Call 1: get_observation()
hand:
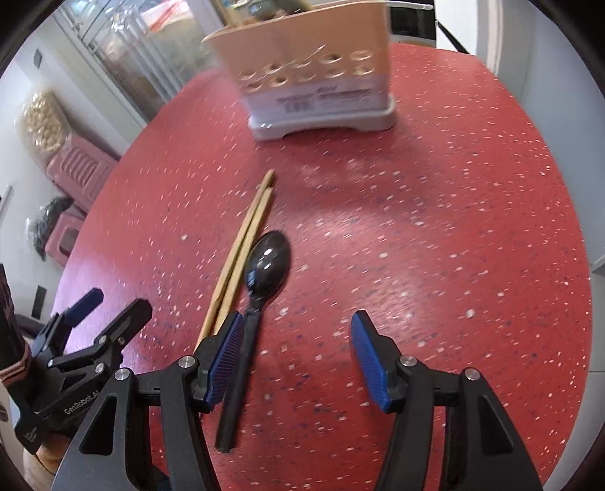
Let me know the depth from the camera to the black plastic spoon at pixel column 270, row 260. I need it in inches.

6.2

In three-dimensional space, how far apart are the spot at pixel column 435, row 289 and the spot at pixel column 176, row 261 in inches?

8.1

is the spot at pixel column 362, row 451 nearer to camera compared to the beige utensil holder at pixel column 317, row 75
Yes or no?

Yes

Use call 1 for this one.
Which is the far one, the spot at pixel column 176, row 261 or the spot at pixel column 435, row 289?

spot at pixel column 176, row 261

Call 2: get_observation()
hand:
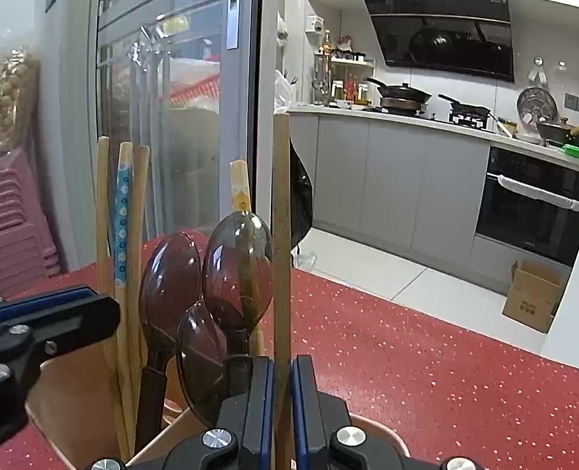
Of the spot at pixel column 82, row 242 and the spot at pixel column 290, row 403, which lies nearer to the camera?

spot at pixel column 290, row 403

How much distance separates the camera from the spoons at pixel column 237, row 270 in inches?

5.3

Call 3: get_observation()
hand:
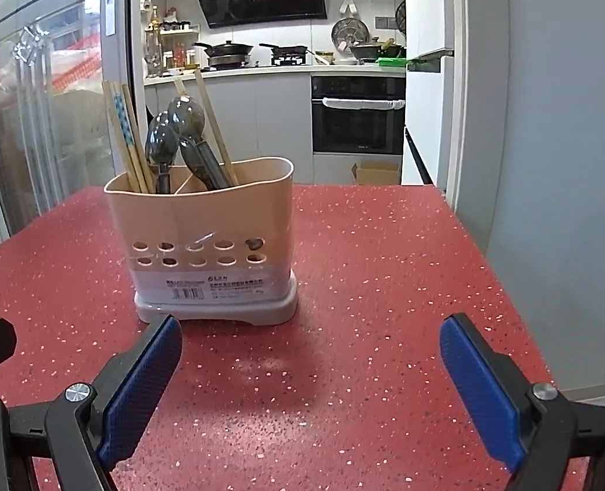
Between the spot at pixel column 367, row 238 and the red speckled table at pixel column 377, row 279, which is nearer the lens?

red speckled table at pixel column 377, row 279

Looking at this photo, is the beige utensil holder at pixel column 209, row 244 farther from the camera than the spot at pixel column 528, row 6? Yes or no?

No

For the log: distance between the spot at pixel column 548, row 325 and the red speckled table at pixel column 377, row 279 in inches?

19.0

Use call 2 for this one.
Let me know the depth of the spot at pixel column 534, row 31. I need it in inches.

60.2

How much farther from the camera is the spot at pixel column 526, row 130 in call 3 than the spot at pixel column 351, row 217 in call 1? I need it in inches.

11.4

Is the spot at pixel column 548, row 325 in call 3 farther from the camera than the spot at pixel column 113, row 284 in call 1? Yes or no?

Yes

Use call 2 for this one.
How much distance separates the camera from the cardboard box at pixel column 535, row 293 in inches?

52.9

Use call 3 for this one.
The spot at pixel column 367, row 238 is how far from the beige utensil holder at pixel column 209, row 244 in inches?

9.7

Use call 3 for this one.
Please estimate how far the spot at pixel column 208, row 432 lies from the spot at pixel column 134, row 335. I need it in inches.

5.2

